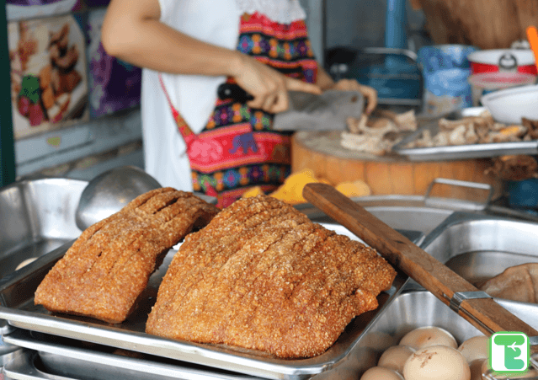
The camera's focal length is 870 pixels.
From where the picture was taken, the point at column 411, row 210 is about 1.29 meters away.
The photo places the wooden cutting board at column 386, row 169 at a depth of 1.53 meters.
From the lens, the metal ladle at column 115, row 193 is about 1.09 meters away.
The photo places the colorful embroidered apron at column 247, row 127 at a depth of 1.71 meters.
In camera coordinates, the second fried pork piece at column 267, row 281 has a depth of 0.87 meters.
